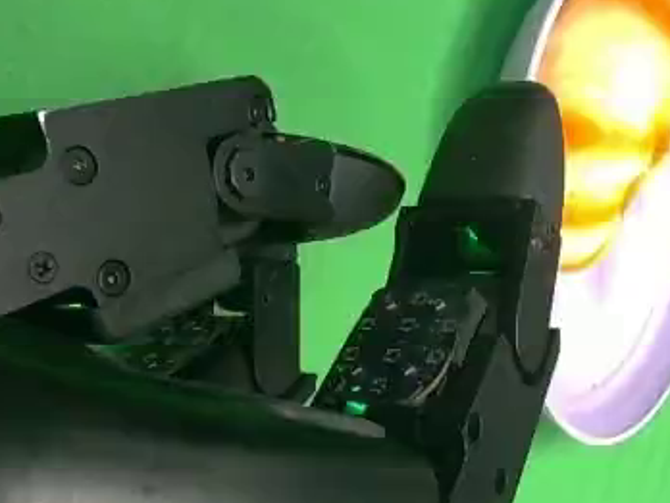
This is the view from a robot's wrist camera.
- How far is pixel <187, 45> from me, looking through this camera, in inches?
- About 6.0 inches
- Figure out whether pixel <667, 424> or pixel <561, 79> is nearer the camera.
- Pixel <561, 79>
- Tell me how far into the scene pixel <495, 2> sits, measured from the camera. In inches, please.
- About 8.2 inches
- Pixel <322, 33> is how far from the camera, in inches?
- About 6.8 inches
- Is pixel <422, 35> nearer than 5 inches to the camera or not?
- No
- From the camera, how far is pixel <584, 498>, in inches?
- About 10.8 inches
